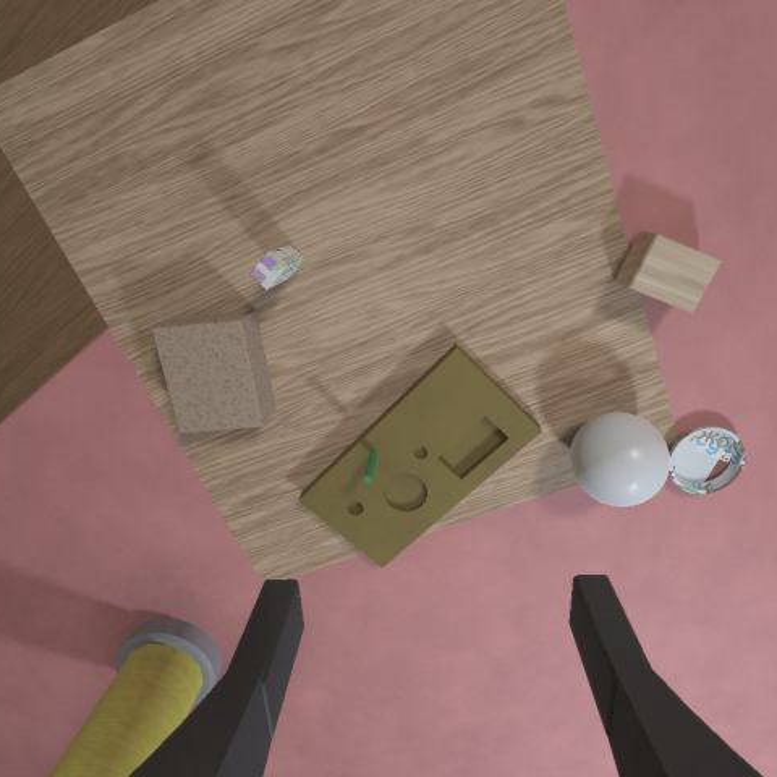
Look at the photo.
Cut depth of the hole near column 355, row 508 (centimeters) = 0.6
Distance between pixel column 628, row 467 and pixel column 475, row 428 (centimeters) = 11.2
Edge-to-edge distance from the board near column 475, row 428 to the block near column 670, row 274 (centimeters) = 10.8
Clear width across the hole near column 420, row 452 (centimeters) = 1.1
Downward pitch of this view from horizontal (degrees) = 70
